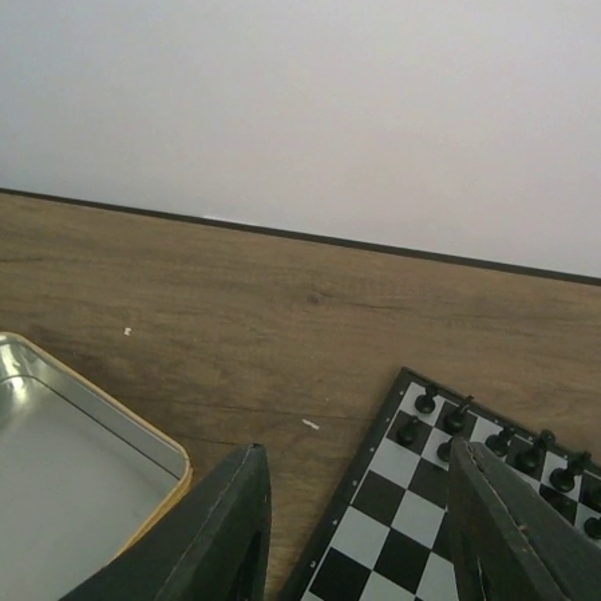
Robot, how far are your fingertips from the board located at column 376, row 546?
1: 30 cm
2: 83 cm
3: 50 cm
4: 18 cm
1
